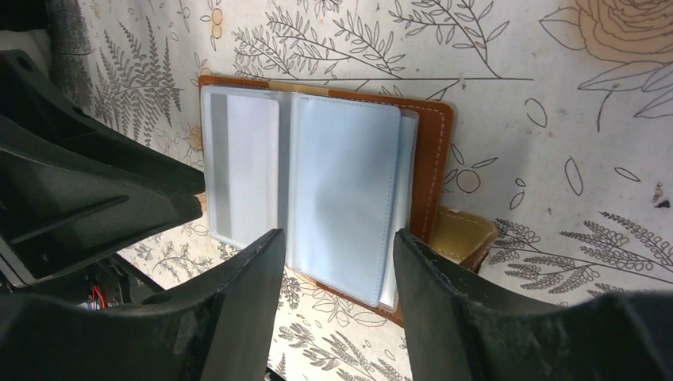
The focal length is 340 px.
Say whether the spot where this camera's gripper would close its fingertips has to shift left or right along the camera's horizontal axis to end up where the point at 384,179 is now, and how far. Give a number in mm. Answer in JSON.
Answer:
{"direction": "right", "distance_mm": 20}

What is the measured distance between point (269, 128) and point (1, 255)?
0.131 meters

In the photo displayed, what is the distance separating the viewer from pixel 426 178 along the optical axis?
0.141 metres

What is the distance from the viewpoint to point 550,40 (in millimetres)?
109

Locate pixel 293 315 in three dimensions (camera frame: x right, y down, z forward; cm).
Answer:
(-3.0, 7.7, 21.8)

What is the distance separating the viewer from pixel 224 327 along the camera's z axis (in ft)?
0.242

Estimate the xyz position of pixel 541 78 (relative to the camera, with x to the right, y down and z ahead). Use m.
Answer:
(0.067, -0.039, 0.113)

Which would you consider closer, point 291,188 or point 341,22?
point 341,22

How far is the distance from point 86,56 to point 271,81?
9.74 inches

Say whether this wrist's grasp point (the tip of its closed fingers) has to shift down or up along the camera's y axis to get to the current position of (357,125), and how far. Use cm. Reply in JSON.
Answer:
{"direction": "up", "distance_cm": 4.8}

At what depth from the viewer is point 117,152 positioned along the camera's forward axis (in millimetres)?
194

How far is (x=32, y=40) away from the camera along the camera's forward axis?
12.66 inches

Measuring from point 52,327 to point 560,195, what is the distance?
13.4 cm

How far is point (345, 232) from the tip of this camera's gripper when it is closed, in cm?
1.6

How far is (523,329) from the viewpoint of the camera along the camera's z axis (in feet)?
0.143

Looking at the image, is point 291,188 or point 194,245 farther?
point 194,245

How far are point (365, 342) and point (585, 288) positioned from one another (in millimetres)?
109

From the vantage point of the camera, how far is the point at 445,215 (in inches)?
5.49

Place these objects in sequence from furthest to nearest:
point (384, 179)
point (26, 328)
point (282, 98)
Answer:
point (282, 98) > point (384, 179) > point (26, 328)

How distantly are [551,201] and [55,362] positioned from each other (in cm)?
13.4

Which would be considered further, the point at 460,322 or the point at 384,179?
the point at 384,179

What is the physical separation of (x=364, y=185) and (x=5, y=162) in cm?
15.8

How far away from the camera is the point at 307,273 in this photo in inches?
7.39

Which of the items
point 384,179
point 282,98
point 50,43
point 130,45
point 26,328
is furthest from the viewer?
point 50,43

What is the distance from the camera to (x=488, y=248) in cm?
13.1

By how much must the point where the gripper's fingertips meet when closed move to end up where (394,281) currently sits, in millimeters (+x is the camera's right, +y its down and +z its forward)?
(26, 22, 8)

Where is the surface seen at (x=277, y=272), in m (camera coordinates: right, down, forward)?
(-0.024, 0.030, 0.132)
